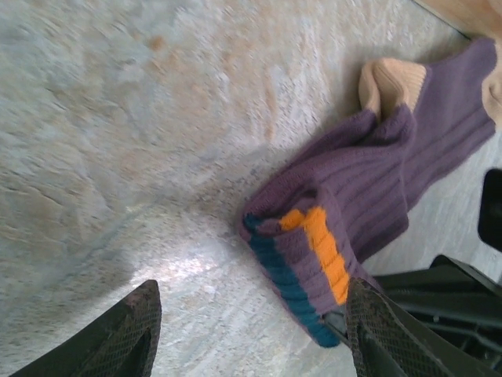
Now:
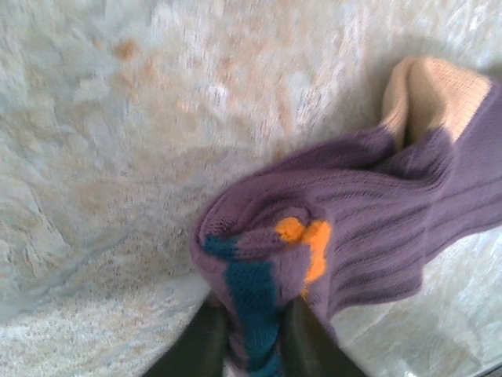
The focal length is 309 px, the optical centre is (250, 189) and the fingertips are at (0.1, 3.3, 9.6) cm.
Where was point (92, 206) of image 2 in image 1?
[129, 172]
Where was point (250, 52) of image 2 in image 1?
[242, 49]
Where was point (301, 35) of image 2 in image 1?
[276, 38]
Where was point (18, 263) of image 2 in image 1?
[68, 225]
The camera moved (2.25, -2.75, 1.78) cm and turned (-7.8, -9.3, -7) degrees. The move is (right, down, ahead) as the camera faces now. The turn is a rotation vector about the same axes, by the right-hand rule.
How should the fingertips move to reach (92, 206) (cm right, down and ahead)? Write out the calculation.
Match in image 1: (129, 172)
Lens distortion: small
Without the rotation = (129, 172) rotated by (7.8, 9.3, 7) degrees = (187, 120)
Disparity in x = 187 - 92 = 95 px
Pixels from centre = 187 - 250 = -63 px
Depth = (focal length * move right - pixels from centre * move ahead) / disparity = (309 * 2.25 - (-63) * 1.78) / 95 = (695.25 - (-112.14)) / 95 = 807.39 / 95 = 8.5 cm
Right of the camera = (x - centre x) * depth / focal length = (92 - 250) * 8.5 / 309 = -4.3 cm
Down from the camera = (y - centre y) * depth / focal length = (206 - 189) * 8.5 / 309 = 0.5 cm
Offset = (right, down, depth) - fingertips = (-4.3, 0.5, 8.5) - (0.1, 3.3, 9.6) = (-4.4, -2.8, -1.1) cm
Between the fingers? no
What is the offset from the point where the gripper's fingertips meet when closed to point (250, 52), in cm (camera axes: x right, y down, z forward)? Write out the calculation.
Match in image 1: (242, 49)
Lens distortion: small
Without the rotation = (242, 49) rotated by (7.8, 9.3, 7) degrees = (315, -5)
Disparity in x = 315 - 250 = 65 px
Pixels from centre = 315 - 250 = 65 px
Depth = (focal length * move right - pixels from centre * move ahead) / disparity = (309 * 2.25 - 65 * 1.78) / 65 = (695.25 - 115.7) / 65 = 579.55 / 65 = 8.9 cm
Right of the camera = (x - centre x) * depth / focal length = (250 - 250) * 8.9 / 309 = 0.0 cm
Down from the camera = (y - centre y) * depth / focal length = (52 - 189) * 8.9 / 309 = -3.9 cm
Offset = (right, down, depth) - fingertips = (0.0, -3.9, 8.9) - (0.1, 3.3, 9.6) = (-0.1, -7.2, -0.7) cm
Between the fingers? no
